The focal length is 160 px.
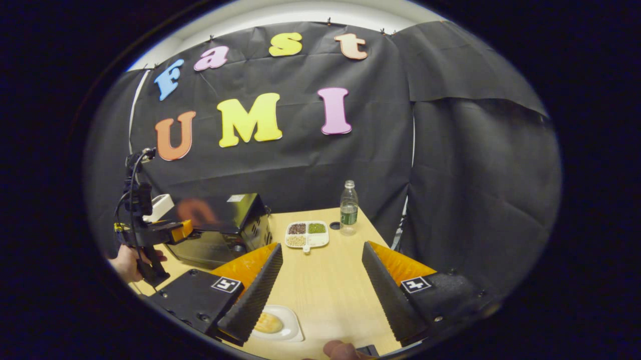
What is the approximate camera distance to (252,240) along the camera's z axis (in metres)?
0.360

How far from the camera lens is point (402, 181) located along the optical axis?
921 mm

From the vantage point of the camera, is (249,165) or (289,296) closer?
(289,296)

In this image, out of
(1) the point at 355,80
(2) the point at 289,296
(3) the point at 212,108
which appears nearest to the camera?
(2) the point at 289,296

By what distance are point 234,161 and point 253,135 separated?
18.4cm

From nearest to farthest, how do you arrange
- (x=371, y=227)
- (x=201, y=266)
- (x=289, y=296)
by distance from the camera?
(x=289, y=296) → (x=201, y=266) → (x=371, y=227)

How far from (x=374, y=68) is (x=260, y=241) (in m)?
1.155

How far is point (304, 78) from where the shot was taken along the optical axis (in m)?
0.707

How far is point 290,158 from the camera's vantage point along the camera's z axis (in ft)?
2.691

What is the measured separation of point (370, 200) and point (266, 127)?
2.480 ft

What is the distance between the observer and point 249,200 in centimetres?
45.7

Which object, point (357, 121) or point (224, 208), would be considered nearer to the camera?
point (224, 208)

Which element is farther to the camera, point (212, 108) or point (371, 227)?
point (212, 108)

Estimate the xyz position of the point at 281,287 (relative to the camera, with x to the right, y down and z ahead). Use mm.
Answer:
(-109, 318, 338)

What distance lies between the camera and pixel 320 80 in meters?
0.724

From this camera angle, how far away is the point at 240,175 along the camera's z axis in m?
0.786

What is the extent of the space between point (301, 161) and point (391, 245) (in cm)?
101.4

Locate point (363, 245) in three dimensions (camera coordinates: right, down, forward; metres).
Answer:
(0.138, 0.232, 0.487)

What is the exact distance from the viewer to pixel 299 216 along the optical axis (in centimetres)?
67.9

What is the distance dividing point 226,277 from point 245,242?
0.277 m

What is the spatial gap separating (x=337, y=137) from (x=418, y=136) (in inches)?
19.60

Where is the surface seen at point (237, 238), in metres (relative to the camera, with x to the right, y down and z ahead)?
(-0.189, 0.139, 0.305)

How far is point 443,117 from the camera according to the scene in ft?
1.900
